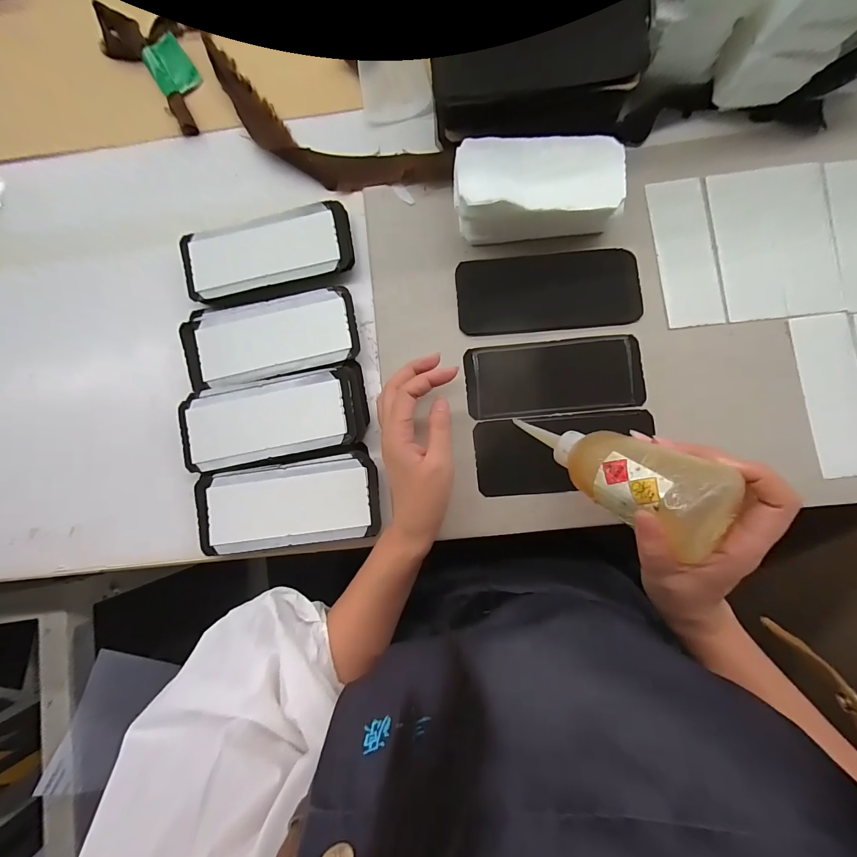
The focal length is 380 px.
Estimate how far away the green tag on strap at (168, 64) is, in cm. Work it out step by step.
Edge pixels: (155, 42), (187, 93)
Actual size ~ 6.7 cm
Size in the image = sqrt((187 - 155)**2 + (93 - 42)**2) = 60 px
Depth = focal length * actual size / size in the image = 380 * 6.7 / 60 = 42.4 cm
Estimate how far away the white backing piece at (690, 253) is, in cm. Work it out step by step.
Edge pixels: (671, 181), (698, 326)
Actual size ~ 14.3 cm
Size in the image = sqrt((698 - 671)**2 + (326 - 181)**2) = 147 px
Depth = focal length * actual size / size in the image = 380 * 14.3 / 147 = 37.0 cm
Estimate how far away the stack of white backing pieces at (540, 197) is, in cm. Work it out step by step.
Edge pixels: (453, 192), (626, 189)
Actual size ~ 16.2 cm
Size in the image = sqrt((626 - 453)**2 + (192 - 189)**2) = 173 px
Depth = focal length * actual size / size in the image = 380 * 16.2 / 173 = 35.6 cm
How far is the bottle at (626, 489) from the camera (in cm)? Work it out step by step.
Edge pixels: (512, 419), (710, 555)
Actual size ~ 18.0 cm
Size in the image = sqrt((710 - 512)**2 + (555 - 419)**2) = 240 px
Depth = focal length * actual size / size in the image = 380 * 18.0 / 240 = 28.5 cm
